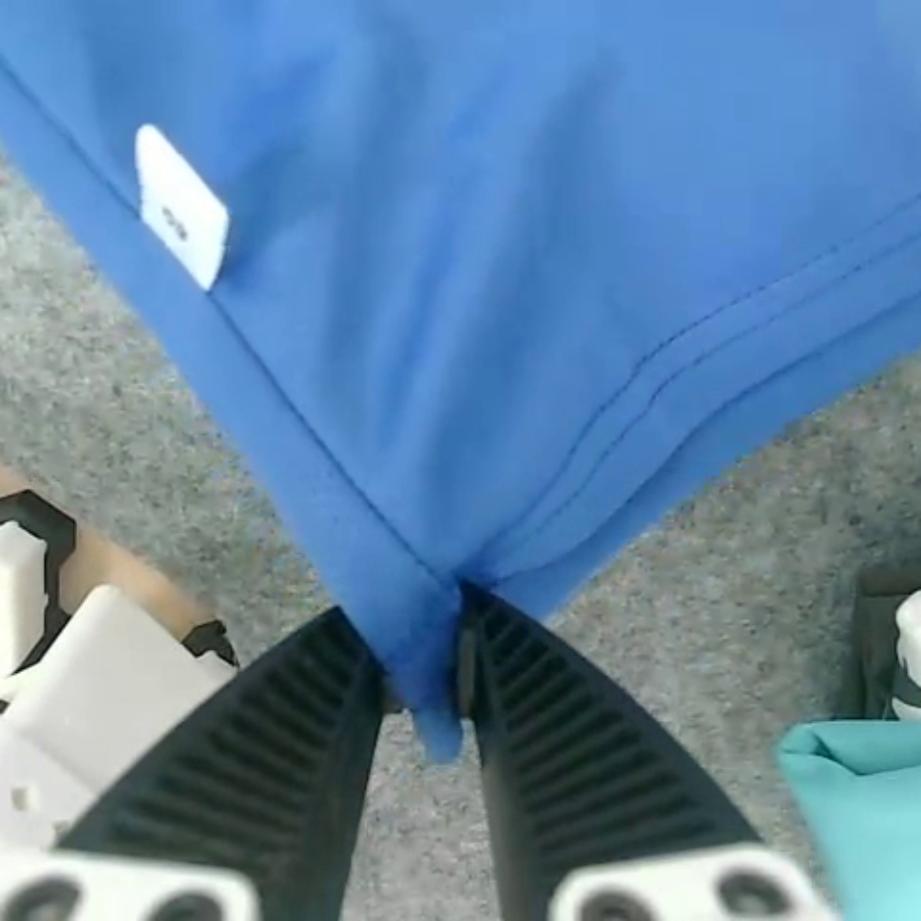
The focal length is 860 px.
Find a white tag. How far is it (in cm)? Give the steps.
Position in the image: (181, 206)
Edges: (134, 156), (224, 258)
Size in pixels = √((224 − 134)² + (258 − 156)²) = 136 px
Physical size ≈ 2.2 cm
Distance = focal length × physical size / size in pixels = 860 × 2.2 / 136 = 13.9 cm
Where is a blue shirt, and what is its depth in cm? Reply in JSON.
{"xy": [492, 267], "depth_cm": 15.2}
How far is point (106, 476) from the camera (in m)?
0.197
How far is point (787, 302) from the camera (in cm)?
16.3
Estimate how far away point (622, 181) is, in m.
0.156
